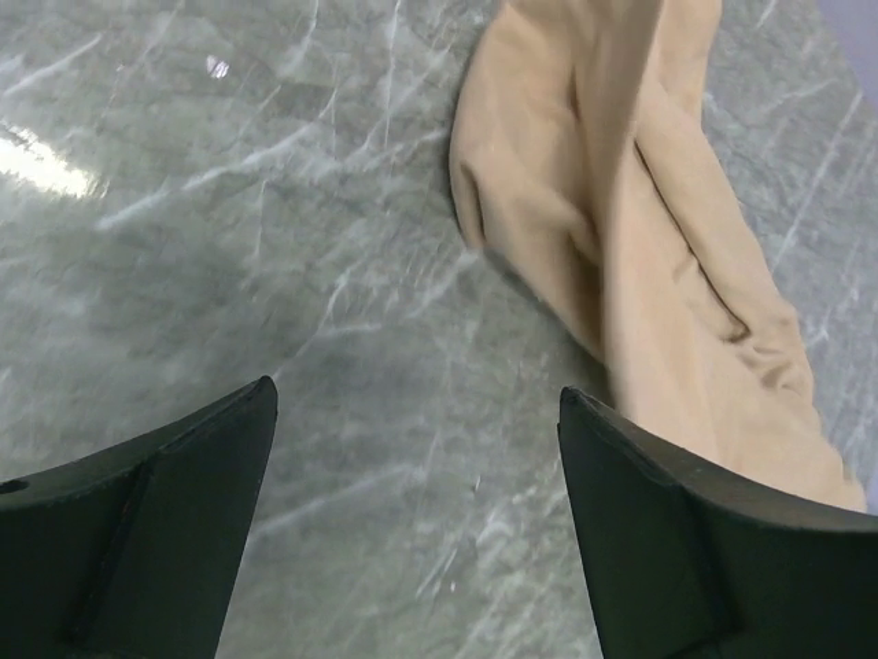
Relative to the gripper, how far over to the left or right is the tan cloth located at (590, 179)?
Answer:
With respect to the gripper tips, the lateral displacement of the tan cloth is 7.6 centimeters right.
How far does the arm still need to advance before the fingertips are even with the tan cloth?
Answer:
The forward distance from the fingertips along the gripper's axis to the tan cloth is 13.6 centimeters.
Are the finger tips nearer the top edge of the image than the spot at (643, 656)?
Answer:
Yes.
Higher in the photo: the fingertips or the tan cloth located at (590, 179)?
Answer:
The tan cloth located at (590, 179) is higher in the photo.
